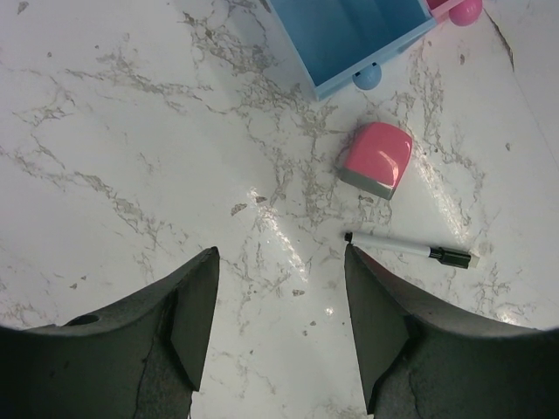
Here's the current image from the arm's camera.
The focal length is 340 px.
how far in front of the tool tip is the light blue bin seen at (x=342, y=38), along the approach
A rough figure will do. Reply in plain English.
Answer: The remaining forward travel before the fingers are even with the light blue bin is 18 cm.
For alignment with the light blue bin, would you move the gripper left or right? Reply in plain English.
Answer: To center on the light blue bin, the arm must translate right.
